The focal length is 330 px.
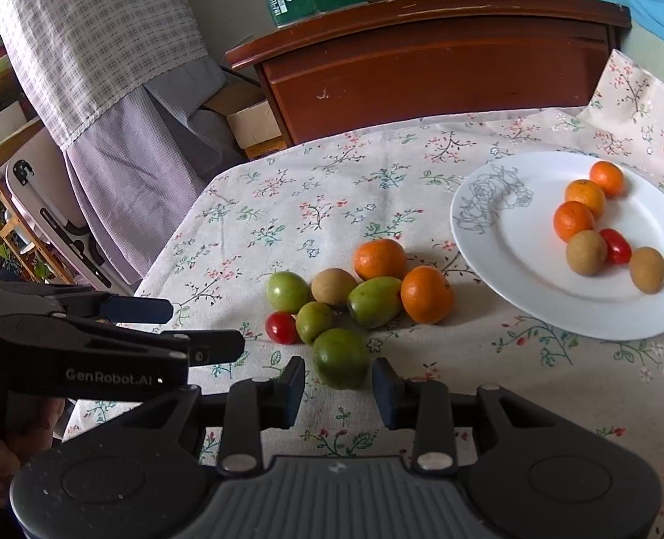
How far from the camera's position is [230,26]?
0.635 metres

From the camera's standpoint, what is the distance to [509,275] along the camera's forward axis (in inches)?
6.94

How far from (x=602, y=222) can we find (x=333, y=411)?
0.230 metres

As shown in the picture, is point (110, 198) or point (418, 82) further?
point (110, 198)

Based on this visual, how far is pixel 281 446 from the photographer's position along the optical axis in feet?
0.513

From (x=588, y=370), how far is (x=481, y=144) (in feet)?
0.821

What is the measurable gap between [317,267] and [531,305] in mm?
154

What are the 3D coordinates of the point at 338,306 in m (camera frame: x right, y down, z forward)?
(0.004, 0.022, 0.201)

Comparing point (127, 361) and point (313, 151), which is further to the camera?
point (313, 151)

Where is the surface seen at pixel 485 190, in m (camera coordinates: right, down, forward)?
(0.121, -0.064, 0.239)

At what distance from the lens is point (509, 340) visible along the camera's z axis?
15.9 cm

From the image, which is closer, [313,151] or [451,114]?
[451,114]

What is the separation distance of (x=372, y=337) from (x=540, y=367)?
0.319 feet

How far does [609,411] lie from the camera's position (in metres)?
0.109

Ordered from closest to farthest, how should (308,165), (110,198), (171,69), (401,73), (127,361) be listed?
(127,361) < (401,73) < (308,165) < (171,69) < (110,198)

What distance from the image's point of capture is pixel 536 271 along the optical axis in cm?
17.9

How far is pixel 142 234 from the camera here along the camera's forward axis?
23.04 inches

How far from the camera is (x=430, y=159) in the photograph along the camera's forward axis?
318 mm

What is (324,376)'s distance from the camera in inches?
6.50

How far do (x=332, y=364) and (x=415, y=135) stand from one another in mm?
286

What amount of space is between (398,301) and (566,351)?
0.101 metres

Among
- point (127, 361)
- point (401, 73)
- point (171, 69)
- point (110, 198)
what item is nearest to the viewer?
point (127, 361)

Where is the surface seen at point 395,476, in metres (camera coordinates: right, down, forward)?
(0.011, 0.037, 0.051)
